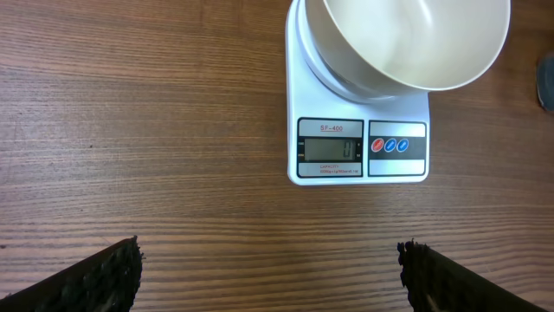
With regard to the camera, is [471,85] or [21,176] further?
[471,85]

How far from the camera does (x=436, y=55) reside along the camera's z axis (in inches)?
10.10

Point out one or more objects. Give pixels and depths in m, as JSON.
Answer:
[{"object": "display", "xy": [329, 149], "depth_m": 0.264}, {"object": "scale", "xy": [357, 148], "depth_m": 0.271}, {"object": "bowl", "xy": [407, 43], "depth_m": 0.272}]

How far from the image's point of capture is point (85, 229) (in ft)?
0.744

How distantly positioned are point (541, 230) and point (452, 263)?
389 millimetres

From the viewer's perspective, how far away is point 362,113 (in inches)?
10.67

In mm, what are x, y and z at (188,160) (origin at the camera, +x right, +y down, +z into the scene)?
(-80, 4, 251)

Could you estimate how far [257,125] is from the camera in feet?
0.884

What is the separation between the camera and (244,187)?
0.261 meters

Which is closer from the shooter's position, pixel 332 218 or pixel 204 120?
pixel 204 120

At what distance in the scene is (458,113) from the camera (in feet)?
1.080

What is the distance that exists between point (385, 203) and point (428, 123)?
9.4 cm

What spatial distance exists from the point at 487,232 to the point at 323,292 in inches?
8.37

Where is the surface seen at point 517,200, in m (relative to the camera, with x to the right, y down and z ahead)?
(0.293, 0.054, 0.339)

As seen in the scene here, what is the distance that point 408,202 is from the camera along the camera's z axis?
0.990ft

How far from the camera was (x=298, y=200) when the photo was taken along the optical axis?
0.894 ft

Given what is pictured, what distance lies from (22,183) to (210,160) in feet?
0.481
